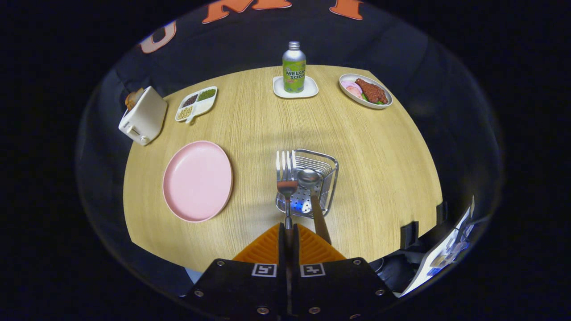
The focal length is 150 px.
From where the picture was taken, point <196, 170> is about 30 cm away.
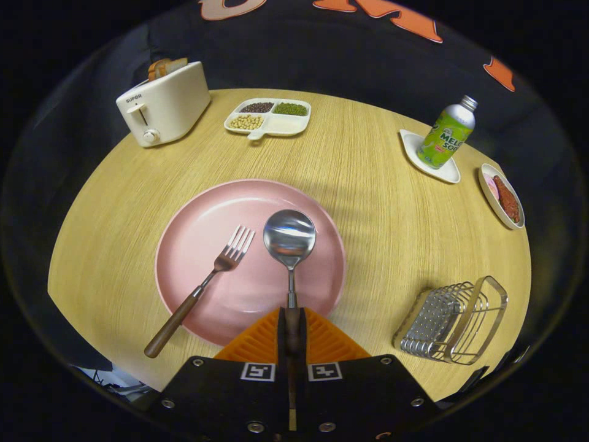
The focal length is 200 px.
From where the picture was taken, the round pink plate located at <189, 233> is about 22 cm away.
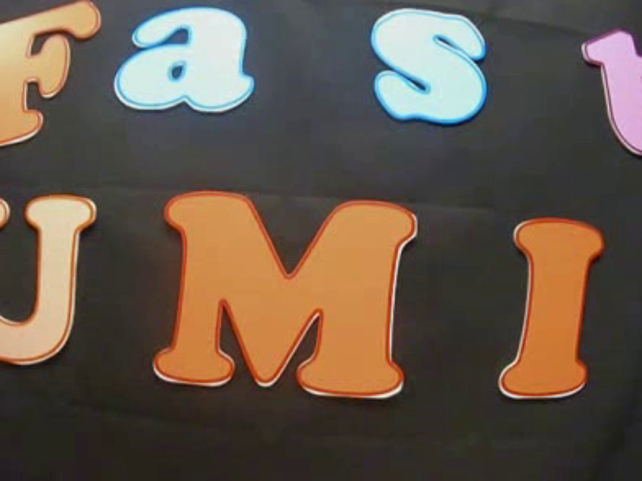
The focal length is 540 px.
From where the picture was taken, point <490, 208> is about 75 cm away.
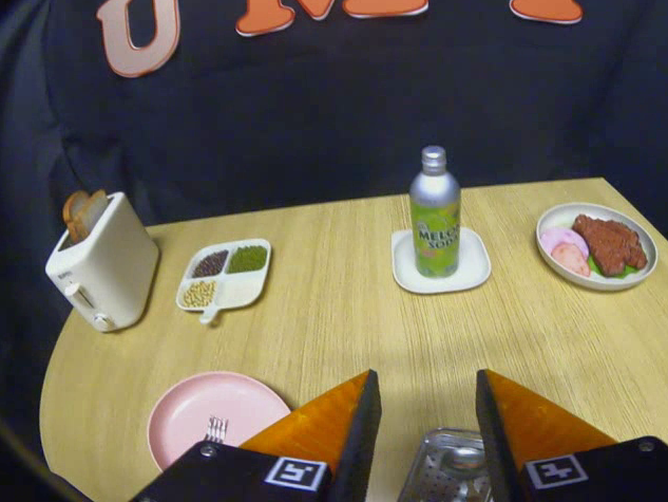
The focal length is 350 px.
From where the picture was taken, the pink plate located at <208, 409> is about 36 cm away.
